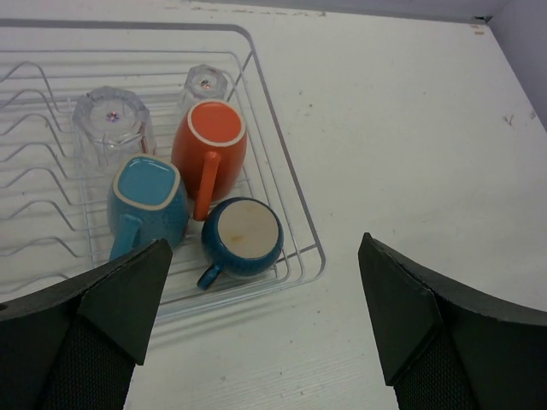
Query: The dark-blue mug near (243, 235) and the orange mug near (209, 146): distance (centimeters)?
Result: 9 centimeters
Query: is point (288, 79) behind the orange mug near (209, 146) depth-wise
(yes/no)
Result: Yes
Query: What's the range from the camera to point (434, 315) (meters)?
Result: 0.07 meters
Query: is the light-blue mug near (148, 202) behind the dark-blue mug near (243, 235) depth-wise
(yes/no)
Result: No
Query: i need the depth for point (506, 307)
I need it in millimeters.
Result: 71 millimeters
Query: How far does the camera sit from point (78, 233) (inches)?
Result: 14 inches
